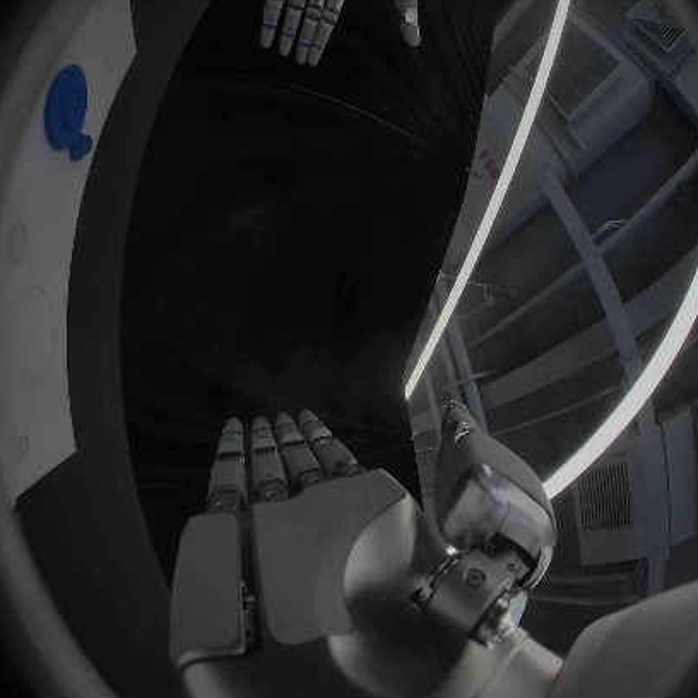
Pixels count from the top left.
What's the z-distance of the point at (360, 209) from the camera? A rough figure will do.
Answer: 72 cm
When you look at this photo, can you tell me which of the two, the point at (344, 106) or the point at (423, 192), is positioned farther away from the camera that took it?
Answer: The point at (423, 192)
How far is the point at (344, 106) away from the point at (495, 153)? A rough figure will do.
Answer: 203 cm
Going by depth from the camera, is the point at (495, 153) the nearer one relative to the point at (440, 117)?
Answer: No
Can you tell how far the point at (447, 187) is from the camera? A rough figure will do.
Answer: 88 cm
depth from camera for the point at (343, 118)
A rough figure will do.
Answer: 60 cm
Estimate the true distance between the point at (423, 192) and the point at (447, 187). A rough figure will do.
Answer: 17 cm
